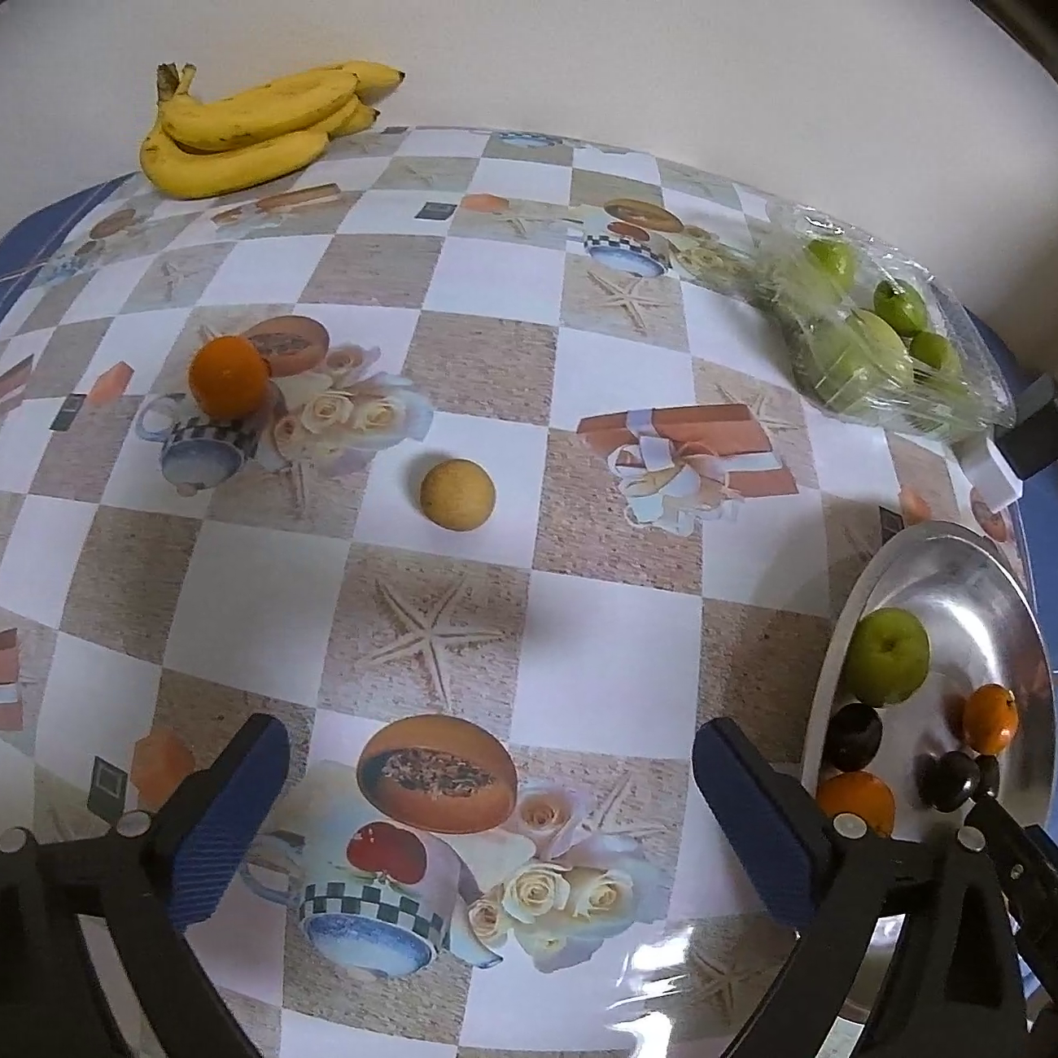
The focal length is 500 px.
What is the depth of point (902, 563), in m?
0.158
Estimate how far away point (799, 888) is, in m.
0.058
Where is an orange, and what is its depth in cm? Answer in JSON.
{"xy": [230, 379], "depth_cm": 16.9}
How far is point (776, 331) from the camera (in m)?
0.227
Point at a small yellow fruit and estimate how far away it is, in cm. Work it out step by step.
Pixel: (458, 495)
Edge pixels: (414, 491), (496, 495)
Span in the image = √((496 - 414)² + (495 - 491)²) = 82 px
Actual span ≈ 2.8 cm
Distance = focal length · actual span / span in the image = 500 · 2.8 / 82 = 17.1 cm
